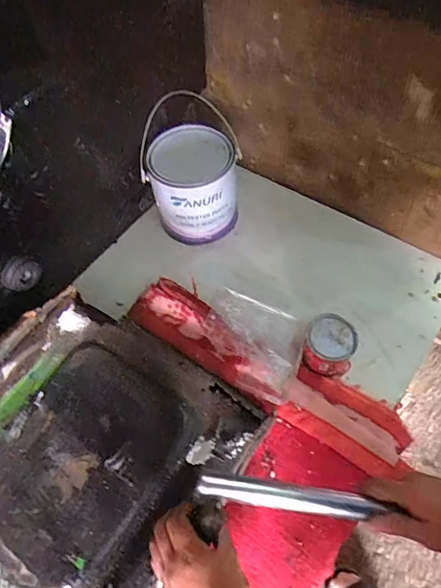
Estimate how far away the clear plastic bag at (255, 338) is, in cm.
68.5
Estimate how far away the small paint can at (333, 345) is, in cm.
66.3
